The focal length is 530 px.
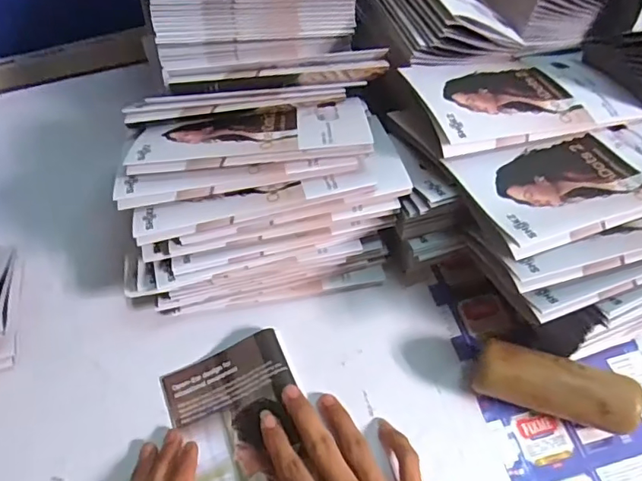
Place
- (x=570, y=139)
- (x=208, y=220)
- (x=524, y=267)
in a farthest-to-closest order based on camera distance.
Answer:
(x=570, y=139)
(x=208, y=220)
(x=524, y=267)

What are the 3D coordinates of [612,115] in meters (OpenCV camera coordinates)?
(0.226, -0.097, 0.417)

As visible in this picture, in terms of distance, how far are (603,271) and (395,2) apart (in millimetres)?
277

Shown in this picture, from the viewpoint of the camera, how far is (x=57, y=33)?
24.54 inches

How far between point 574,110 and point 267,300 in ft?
0.93

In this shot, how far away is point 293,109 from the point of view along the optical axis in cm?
42.4

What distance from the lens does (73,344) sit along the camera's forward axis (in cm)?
43.6

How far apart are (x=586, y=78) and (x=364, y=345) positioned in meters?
0.29

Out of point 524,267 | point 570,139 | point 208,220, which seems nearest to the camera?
point 524,267

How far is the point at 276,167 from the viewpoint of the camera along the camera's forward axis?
0.38 m

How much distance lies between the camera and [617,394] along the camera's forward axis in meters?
0.36

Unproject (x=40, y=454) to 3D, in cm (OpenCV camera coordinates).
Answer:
(-21.1, 16.2, 39.2)

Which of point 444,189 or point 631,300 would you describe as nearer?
point 631,300

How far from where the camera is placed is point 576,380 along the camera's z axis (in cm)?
36.3

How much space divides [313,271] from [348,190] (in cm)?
8.9

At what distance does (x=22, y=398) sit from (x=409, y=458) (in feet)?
0.99

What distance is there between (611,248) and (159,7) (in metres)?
0.39

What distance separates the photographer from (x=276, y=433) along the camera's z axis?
1.222 ft

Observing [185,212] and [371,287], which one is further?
[371,287]

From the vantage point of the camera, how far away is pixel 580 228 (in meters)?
0.35

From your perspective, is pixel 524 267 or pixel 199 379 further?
pixel 199 379

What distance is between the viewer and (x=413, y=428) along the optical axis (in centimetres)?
39.1

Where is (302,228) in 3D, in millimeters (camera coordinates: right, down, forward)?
(-14, -9, 400)
